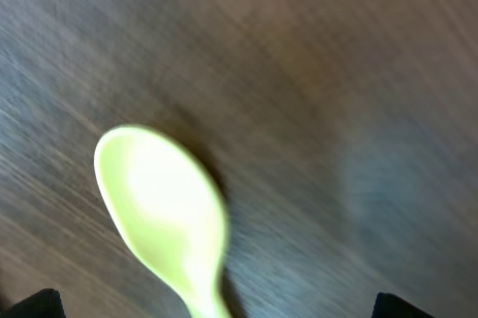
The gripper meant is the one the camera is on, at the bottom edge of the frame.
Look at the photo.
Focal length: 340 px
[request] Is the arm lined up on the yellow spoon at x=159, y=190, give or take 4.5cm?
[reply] Yes
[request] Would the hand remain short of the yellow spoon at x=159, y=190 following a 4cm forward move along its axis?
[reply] No
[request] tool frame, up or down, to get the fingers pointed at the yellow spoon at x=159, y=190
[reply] Up
